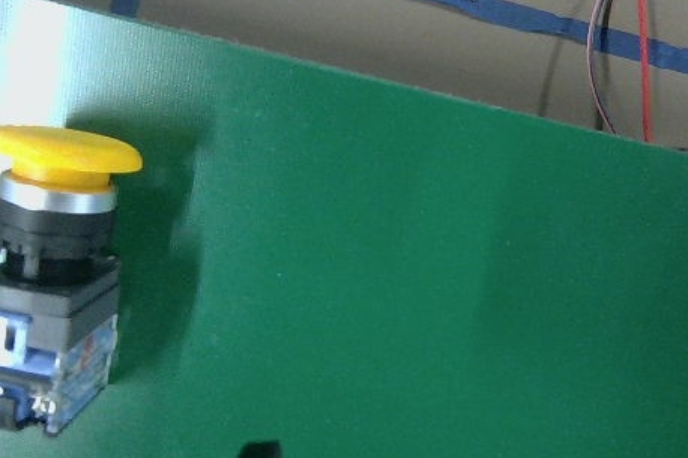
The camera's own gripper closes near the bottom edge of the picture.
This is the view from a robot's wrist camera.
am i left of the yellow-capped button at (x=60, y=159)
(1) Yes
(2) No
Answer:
(2)
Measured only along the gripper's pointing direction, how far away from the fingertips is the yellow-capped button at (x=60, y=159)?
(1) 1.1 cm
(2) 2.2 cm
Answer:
(2)
